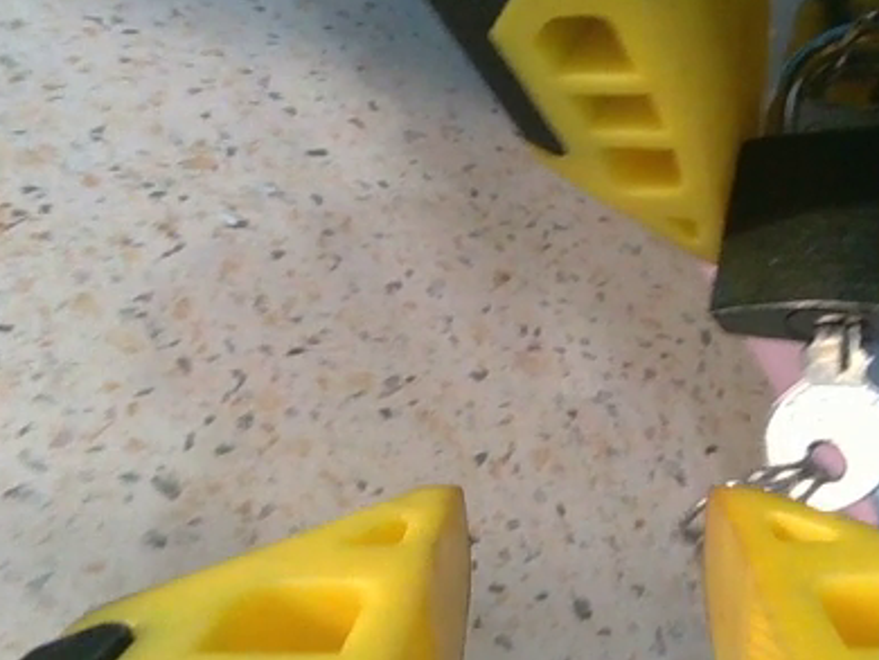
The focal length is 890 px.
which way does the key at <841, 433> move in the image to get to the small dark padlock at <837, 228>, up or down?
up
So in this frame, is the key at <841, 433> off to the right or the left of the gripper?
right
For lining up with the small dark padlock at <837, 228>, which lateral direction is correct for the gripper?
right
